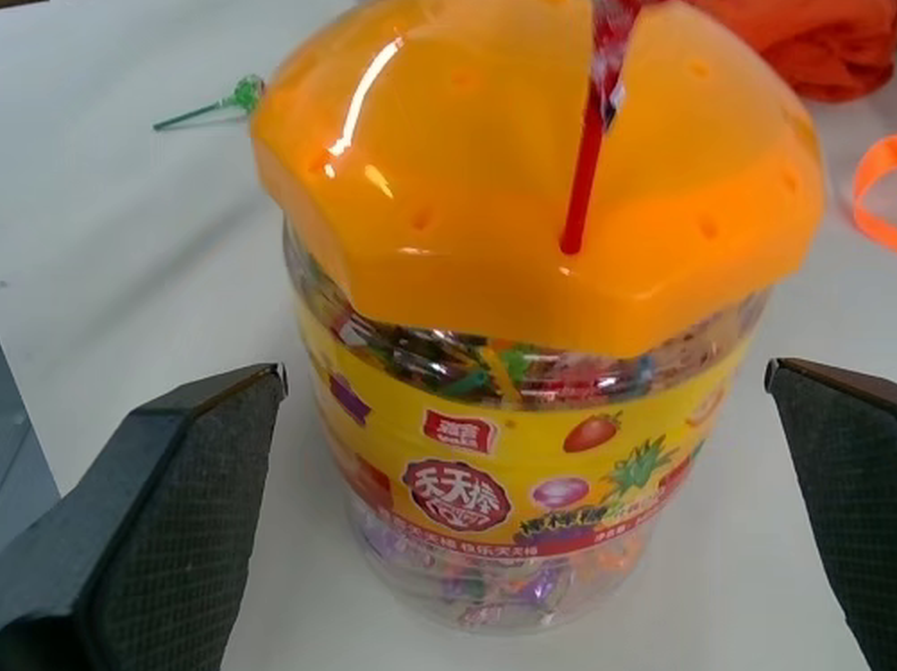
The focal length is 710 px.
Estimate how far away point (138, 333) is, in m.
0.378
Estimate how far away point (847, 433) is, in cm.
8.3
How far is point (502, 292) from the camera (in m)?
0.142
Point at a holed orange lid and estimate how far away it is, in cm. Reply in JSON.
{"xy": [527, 124], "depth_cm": 14.4}
